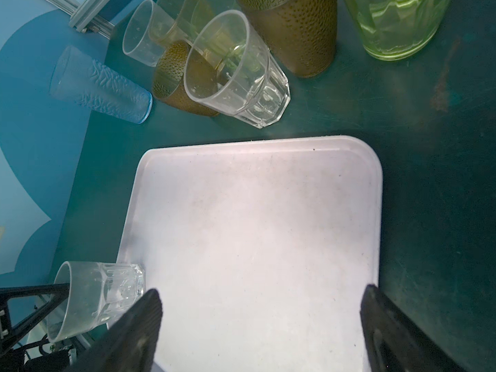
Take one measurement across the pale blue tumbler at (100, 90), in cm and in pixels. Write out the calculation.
True size: about 7.1 cm
Endpoints: (90, 108), (113, 70)
Apparent size = sqrt((113 - 90)^2 + (108 - 70)^2) = 44 px
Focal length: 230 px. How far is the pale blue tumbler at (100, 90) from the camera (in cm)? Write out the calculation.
Depth = focal length * true size / apparent size = 230 * 7.1 / 44 = 37.1 cm
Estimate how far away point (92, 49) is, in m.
0.696
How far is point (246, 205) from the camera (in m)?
0.259
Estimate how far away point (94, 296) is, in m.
0.284
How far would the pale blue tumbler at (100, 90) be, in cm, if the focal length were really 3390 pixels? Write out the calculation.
Depth = focal length * true size / apparent size = 3390 * 7.1 / 44 = 547.0 cm
